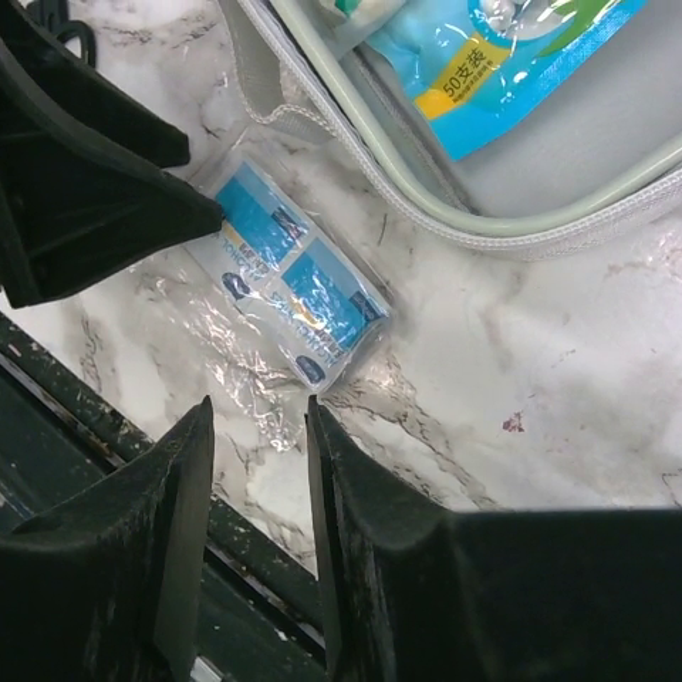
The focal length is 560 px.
From the tips of the fingers, how far is it to the bag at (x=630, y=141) in inches? No need to be exact. Answer: 6
